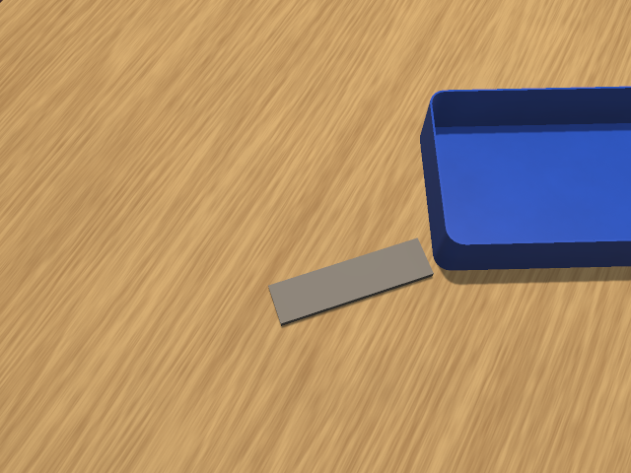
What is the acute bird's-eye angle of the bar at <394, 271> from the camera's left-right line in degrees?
19°.
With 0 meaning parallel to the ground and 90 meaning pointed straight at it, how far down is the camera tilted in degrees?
66°.
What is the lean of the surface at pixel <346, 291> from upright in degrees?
90°.
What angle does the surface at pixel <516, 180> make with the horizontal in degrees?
0°.
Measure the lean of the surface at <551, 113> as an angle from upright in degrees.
0°.
